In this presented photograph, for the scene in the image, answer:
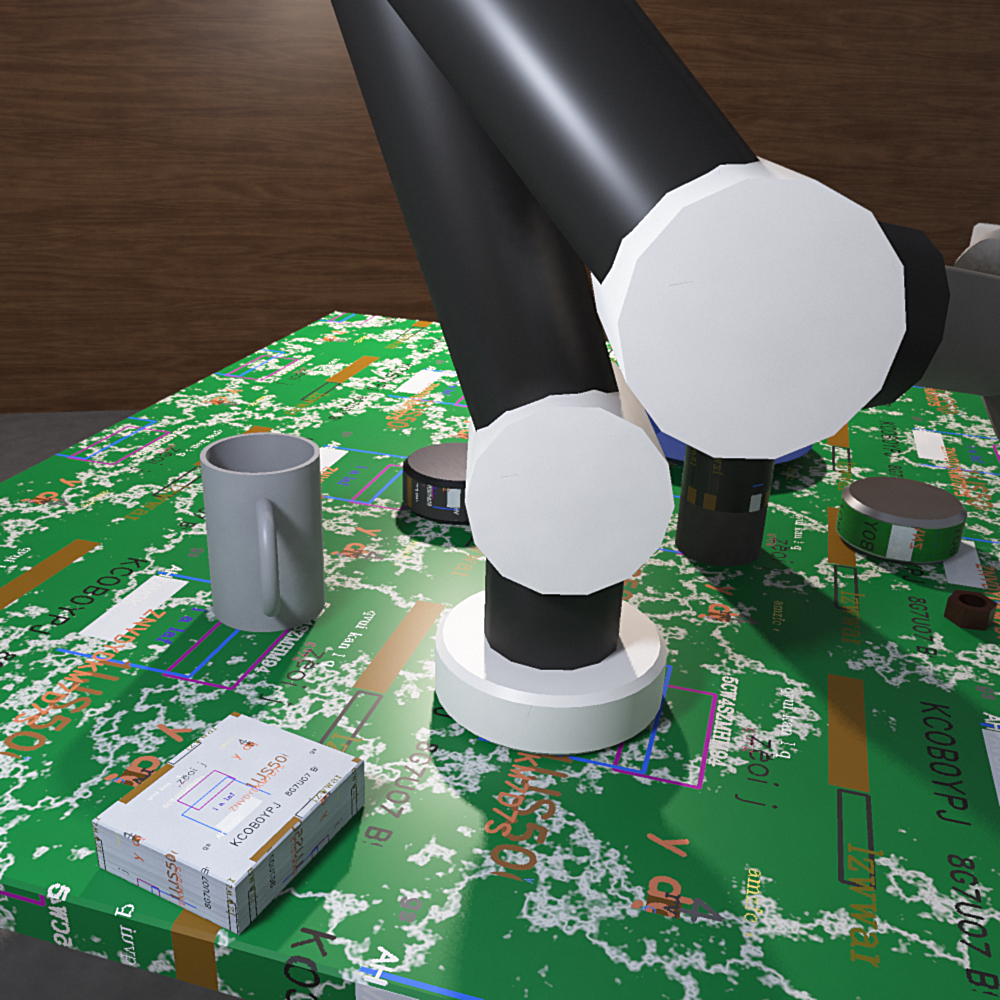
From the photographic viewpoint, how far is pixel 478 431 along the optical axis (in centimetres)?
48.4

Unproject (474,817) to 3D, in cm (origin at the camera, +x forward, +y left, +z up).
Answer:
(46.5, 1.2, -14.3)

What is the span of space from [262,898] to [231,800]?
0.04m

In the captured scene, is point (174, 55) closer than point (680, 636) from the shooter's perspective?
No

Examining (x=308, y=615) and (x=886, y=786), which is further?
(x=308, y=615)

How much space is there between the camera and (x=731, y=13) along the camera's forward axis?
10.326 feet

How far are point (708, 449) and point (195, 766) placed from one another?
0.866 feet

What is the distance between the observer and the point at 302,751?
46.3 centimetres

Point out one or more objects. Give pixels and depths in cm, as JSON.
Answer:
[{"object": "nut", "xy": [970, 610], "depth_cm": 63.2}, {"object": "can", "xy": [901, 520], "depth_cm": 70.3}]

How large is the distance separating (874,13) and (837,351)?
3.42 meters

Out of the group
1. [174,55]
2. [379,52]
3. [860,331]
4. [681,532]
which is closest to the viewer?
[860,331]

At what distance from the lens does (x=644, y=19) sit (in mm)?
368

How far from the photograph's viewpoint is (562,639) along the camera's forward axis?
0.51 meters

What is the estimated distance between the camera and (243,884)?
394 millimetres

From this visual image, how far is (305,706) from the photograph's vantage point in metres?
0.54

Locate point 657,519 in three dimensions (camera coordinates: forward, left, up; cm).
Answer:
(46.5, -7.1, -0.9)

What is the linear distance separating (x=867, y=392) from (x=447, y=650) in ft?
0.86

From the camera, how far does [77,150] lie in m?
2.93
